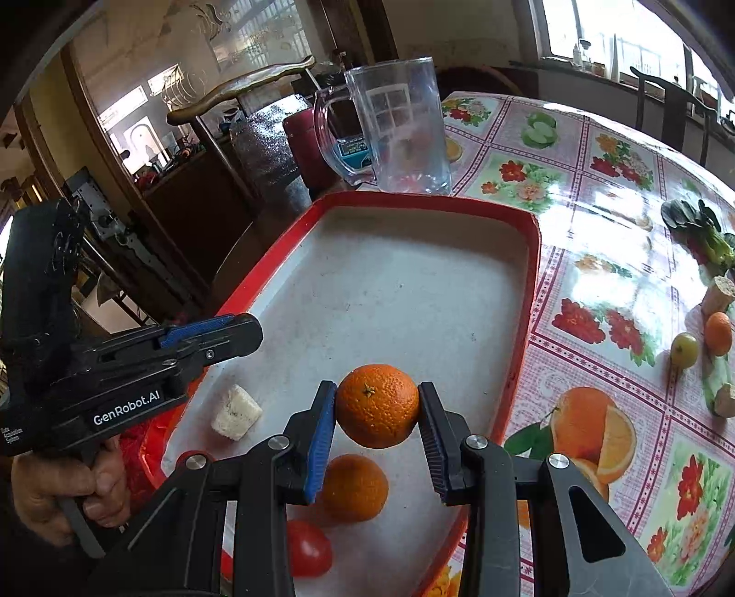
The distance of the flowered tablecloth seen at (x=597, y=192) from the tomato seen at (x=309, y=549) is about 39 centimetres.
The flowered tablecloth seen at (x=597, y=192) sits 21 centimetres from the camera.
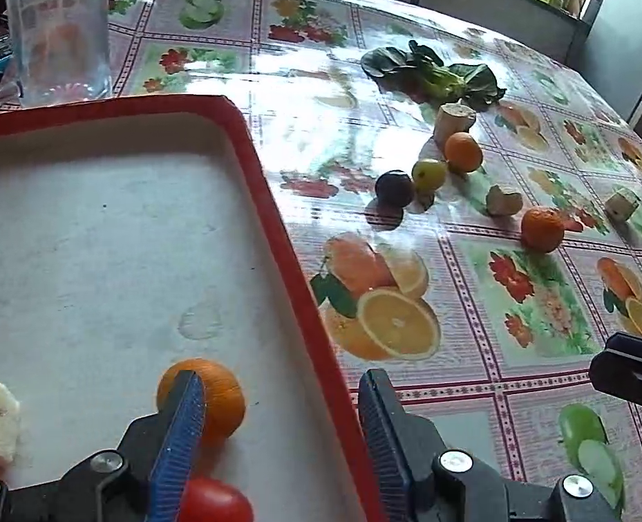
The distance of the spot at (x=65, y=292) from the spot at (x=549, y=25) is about 203 centimetres.
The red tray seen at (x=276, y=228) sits 22 centimetres from the camera.
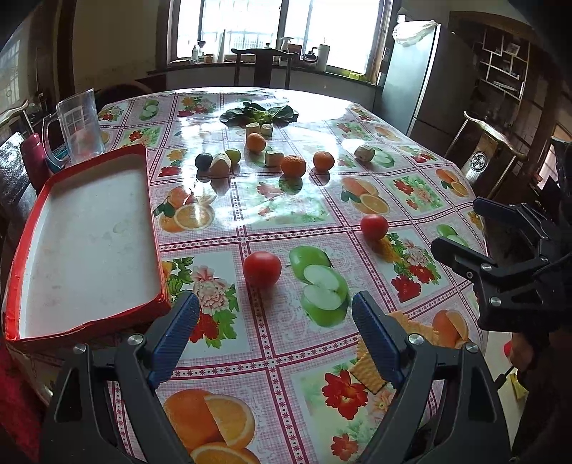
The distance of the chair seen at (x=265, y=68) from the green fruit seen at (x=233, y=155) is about 138 centimetres.
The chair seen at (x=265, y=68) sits 122 centimetres from the camera.
